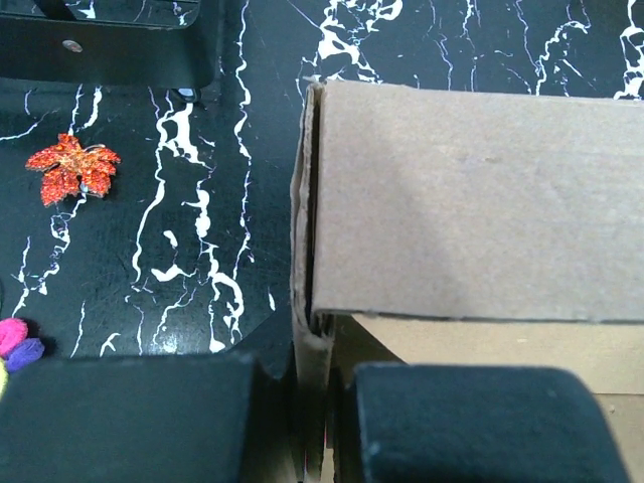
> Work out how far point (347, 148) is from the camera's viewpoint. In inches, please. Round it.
3 in
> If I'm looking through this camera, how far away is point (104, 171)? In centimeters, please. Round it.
22 cm
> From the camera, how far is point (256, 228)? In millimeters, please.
233 mm
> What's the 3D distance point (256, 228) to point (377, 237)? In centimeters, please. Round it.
18 cm
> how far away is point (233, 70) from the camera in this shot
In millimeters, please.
249 mm
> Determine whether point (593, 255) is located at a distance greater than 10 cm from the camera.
No
